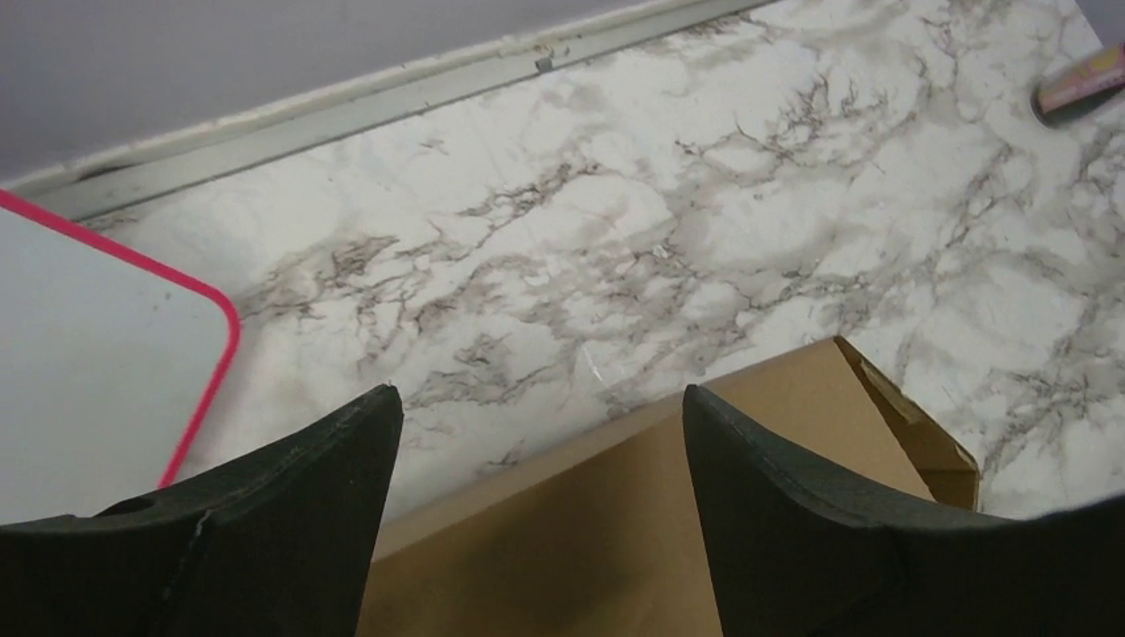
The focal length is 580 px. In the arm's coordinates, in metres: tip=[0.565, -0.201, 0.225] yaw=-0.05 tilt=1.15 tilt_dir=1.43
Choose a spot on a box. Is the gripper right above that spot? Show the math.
Box: pixel (556, 551)
Going straight down, the gripper lands at: (479, 446)
Gap right in the picture ≈ 0.012 m
Gap up in the picture ≈ -0.040 m
Picture right, in the arm's axes = (cos(yaw), sin(yaw)) = (cos(-0.05), sin(-0.05)) = (0.999, -0.050)
Picture up, in the arm's axes = (-sin(yaw), cos(yaw)) = (0.050, 0.999)
Move = gap right × picture right + gap up × picture up = 0.012 × (0.999, -0.050) + (-0.040) × (0.050, 0.999) = (0.010, -0.041) m
New position = tip + move = (0.565, -0.201) + (0.010, -0.041) = (0.575, -0.242) m
Length of the move = √(0.010² + (-0.041)²) = 0.042 m
Lined up (within 0.02 m)? 0.042 ≥ 0.02, so no
